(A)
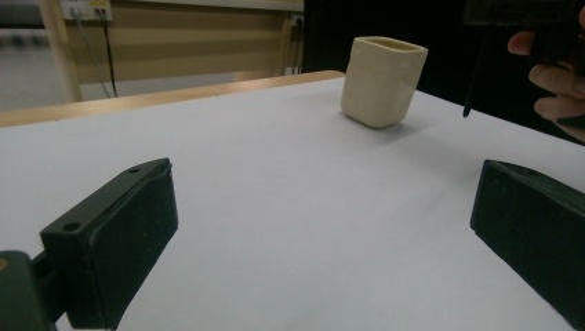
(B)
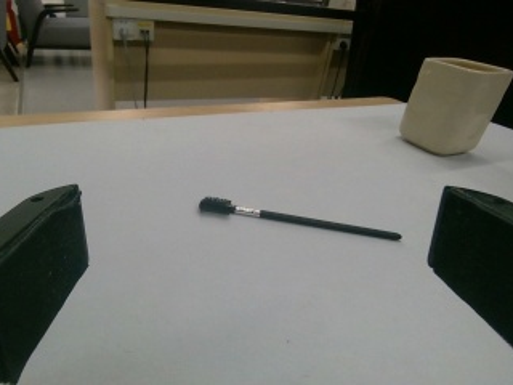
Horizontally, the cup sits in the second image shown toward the right.
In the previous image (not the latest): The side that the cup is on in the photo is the right.
